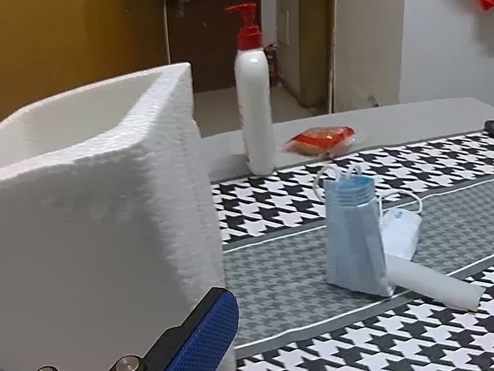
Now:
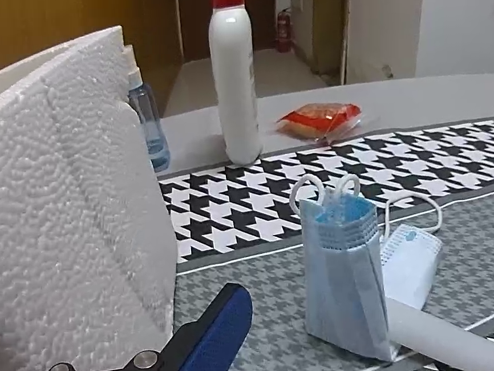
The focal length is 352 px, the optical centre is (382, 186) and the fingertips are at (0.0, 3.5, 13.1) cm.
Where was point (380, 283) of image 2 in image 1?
[380, 238]
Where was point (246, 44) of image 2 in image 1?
[265, 79]
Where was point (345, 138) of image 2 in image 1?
[343, 153]
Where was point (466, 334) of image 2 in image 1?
[444, 277]
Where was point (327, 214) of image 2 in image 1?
[343, 184]
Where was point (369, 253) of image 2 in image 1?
[372, 208]
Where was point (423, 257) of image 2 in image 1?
[409, 228]
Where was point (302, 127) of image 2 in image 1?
[308, 146]
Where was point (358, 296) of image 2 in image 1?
[366, 244]
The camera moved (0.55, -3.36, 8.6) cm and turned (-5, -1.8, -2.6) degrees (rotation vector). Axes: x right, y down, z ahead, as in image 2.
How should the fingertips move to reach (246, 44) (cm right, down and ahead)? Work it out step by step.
In image 1: (265, 79)
Lens distortion: too large to triangulate
Estimated depth ≈ 26.5 cm
Right of the camera ≈ -11.6 cm
Down from the camera ≈ -12.0 cm
Offset = (right, down, depth) - fingertips = (-11.6, -12.0, 26.5) - (0.0, 3.5, 13.1) = (-11.6, -15.5, 13.4) cm
Between the fingers? no
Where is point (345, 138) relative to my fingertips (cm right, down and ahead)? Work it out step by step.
In image 1: (343, 153)
Lens distortion: too large to triangulate
Estimated depth ≈ 37.0 cm
Right of the camera = (x - centre x) · depth / focal length = (345 - 382) · 37.0 / 352 = -3.9 cm
Down from the camera = (y - centre y) · depth / focal length = (138 - 186) · 37.0 / 352 = -5.0 cm
Offset = (right, down, depth) - fingertips = (-3.9, -5.0, 37.0) - (0.0, 3.5, 13.1) = (-3.9, -8.5, 23.9) cm
Between the fingers? no
